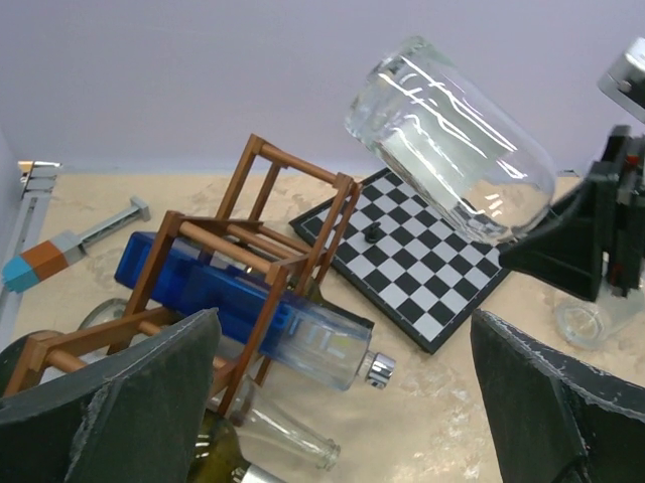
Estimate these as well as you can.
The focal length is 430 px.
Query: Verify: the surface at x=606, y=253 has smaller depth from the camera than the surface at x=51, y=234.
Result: yes
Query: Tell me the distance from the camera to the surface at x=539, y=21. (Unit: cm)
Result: Somewhere near 71.3 centimetres.
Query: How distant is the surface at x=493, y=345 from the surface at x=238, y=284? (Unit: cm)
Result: It's about 36.6 centimetres.
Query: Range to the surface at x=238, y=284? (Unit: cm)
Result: That's 45.8 centimetres.
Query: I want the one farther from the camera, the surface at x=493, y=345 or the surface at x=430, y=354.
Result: The farther one is the surface at x=430, y=354.
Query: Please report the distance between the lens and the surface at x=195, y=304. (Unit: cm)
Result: Maybe 46.6 centimetres.
